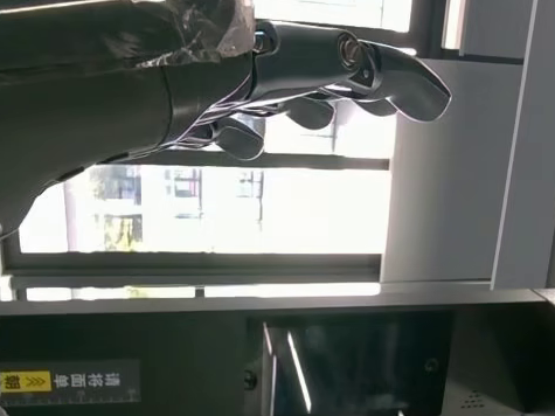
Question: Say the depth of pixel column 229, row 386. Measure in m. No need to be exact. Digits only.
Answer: 0.53

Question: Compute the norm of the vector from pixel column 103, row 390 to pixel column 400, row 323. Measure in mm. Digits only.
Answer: 320

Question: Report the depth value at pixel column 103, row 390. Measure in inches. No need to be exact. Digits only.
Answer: 20

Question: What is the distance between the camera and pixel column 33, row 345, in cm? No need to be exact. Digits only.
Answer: 50

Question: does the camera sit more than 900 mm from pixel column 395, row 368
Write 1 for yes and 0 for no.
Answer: 0

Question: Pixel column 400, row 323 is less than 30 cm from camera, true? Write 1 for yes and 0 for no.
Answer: 0

